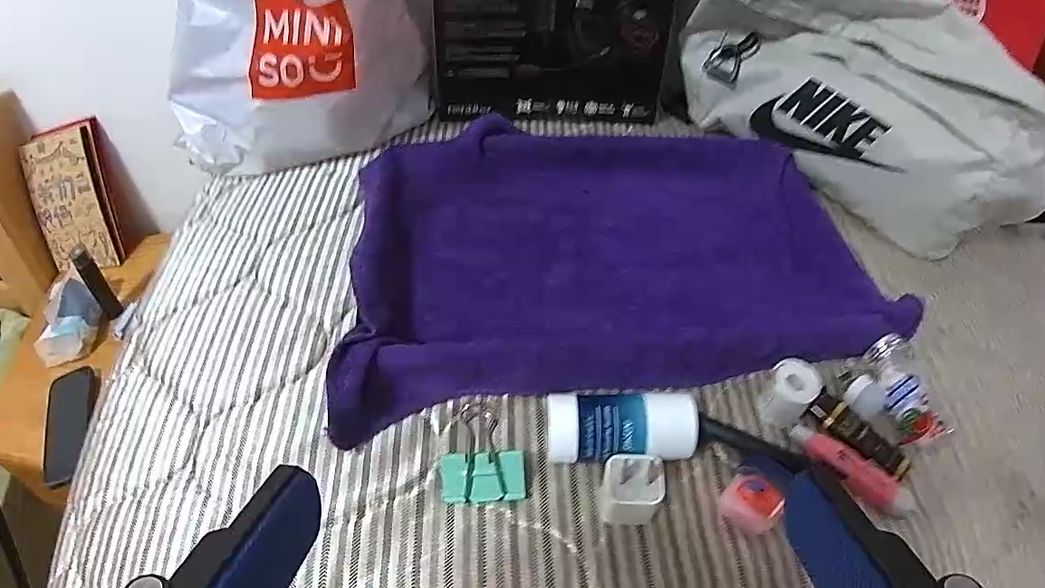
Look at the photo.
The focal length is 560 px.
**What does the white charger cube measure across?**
~32 millimeters.

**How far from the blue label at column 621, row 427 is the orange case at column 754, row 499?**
~79 millimeters.

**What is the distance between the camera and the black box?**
~417 millimeters.

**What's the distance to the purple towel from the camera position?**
~390 millimeters.

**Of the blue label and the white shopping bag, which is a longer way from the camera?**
The white shopping bag.

